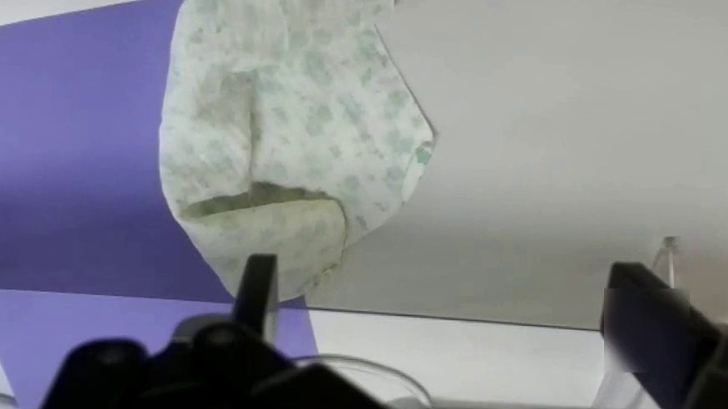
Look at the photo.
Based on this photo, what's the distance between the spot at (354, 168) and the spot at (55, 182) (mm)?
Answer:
226 millimetres.
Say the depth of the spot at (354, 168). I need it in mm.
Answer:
481 millimetres.
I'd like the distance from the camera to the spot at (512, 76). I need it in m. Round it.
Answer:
0.47 metres.
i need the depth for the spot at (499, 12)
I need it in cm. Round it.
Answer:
45 centimetres.
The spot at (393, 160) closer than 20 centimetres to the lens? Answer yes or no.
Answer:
No.
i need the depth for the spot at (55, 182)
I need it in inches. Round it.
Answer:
17 inches.
